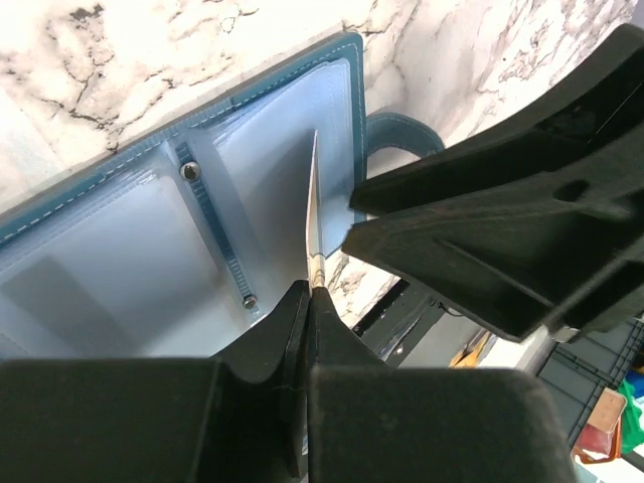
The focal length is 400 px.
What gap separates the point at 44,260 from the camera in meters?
0.096

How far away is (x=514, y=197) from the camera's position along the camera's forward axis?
0.128 meters

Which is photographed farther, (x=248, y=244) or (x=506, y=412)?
(x=248, y=244)

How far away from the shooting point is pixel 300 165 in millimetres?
148

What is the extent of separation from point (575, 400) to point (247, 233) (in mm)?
2614

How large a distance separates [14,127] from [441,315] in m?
0.426

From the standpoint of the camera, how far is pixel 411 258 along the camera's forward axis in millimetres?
154

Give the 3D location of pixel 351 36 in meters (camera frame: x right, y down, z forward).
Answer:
(0.010, -0.075, 0.141)

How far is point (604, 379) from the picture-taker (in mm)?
2192

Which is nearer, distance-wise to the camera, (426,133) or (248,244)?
(248,244)

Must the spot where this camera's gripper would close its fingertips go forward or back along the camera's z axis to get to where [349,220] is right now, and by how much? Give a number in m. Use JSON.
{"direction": "forward", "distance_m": 0.044}

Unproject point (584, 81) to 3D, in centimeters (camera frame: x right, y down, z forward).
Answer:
(9.4, -6.0, 14.1)

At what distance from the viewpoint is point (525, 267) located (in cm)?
14.6

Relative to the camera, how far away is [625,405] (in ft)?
7.090

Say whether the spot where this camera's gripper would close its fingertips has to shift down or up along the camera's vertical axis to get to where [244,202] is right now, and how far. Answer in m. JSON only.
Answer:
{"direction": "up", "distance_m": 0.034}

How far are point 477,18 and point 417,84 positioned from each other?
0.181 feet

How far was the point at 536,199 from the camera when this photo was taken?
123mm

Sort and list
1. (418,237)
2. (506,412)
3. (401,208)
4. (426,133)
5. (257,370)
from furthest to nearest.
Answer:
(426,133)
(401,208)
(418,237)
(257,370)
(506,412)

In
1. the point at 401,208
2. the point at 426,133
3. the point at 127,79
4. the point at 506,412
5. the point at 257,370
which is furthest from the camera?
the point at 426,133

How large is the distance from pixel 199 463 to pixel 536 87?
0.382m

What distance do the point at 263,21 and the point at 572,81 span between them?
4.53 inches

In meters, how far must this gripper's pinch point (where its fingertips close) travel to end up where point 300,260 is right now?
0.034

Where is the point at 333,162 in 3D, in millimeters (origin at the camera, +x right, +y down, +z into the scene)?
(4, -34, 162)

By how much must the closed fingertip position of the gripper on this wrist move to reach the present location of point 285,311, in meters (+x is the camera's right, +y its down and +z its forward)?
(-0.005, 0.000, -0.038)

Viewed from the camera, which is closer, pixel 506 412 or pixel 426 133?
pixel 506 412

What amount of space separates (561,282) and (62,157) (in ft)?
0.523

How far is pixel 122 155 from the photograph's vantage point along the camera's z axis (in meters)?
0.104
